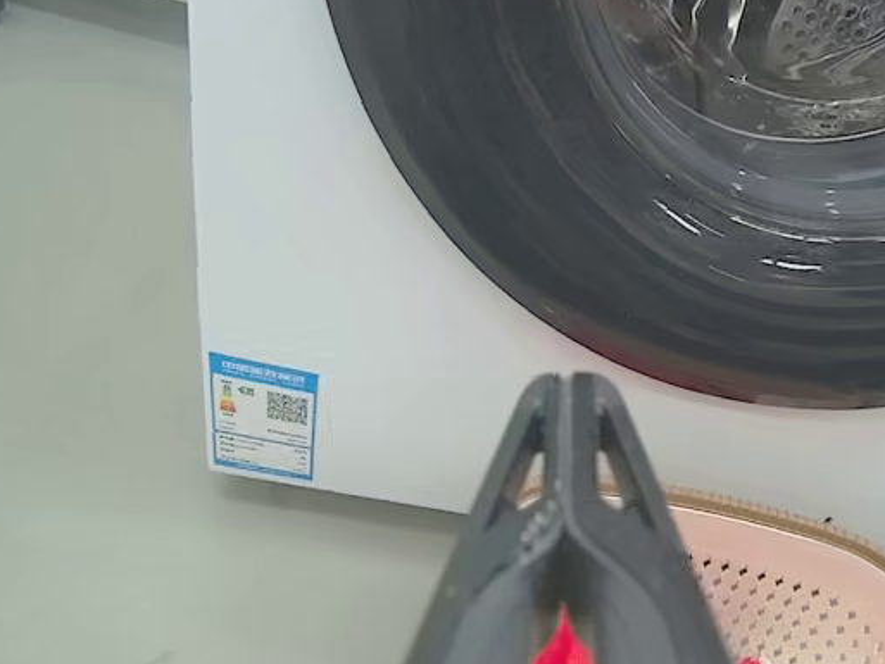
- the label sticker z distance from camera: 54.8 centimeters.
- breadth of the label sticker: 7.1 centimeters.
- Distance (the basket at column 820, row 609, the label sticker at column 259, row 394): 39.4 centimeters.
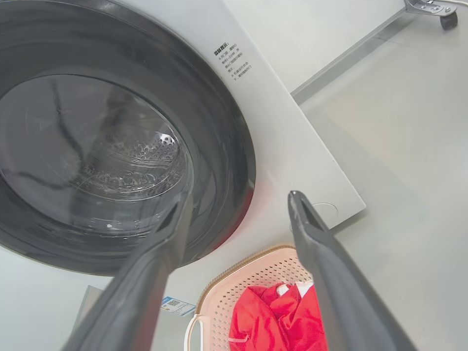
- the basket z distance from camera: 51.4 centimeters.
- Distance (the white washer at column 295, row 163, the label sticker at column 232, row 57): 20.8 centimeters.
